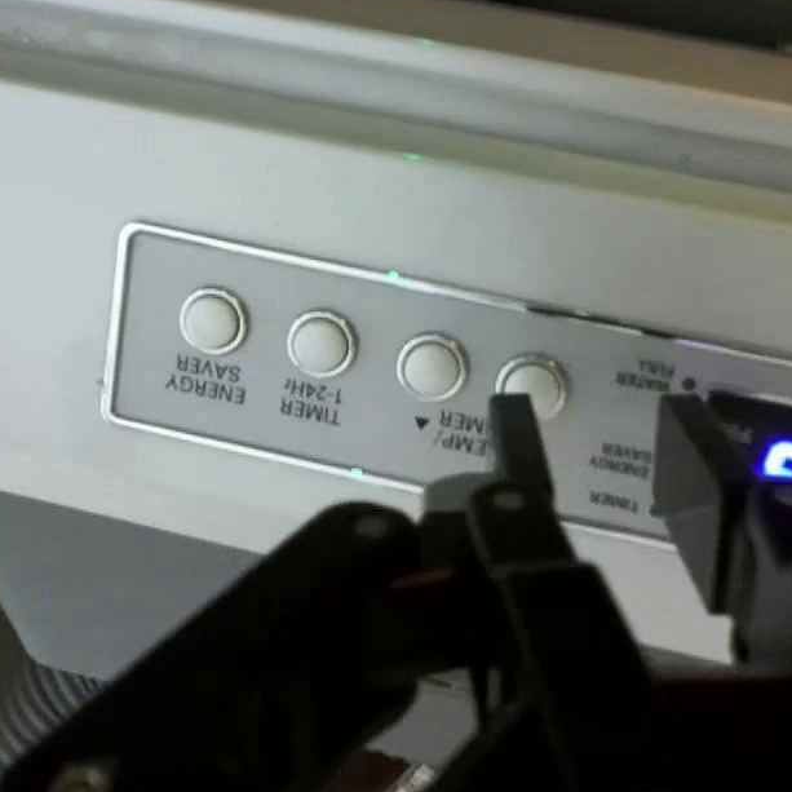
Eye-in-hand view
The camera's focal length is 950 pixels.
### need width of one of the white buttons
Approx. 1.5 centimeters.

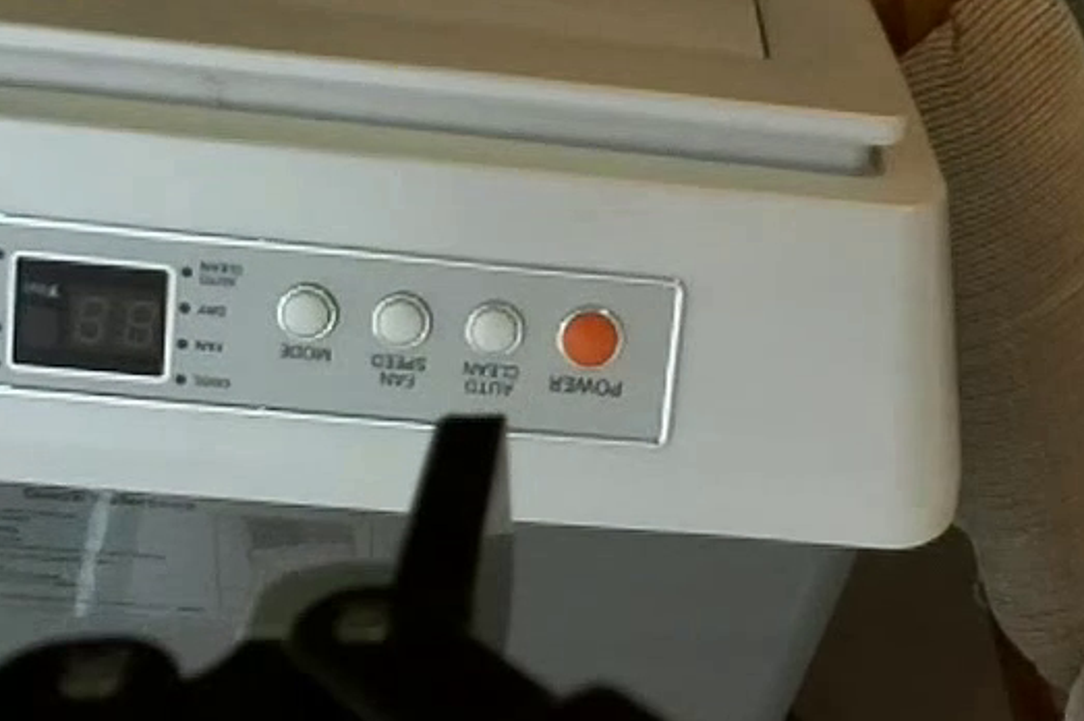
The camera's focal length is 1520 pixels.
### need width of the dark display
Approx. 4.0 centimeters.

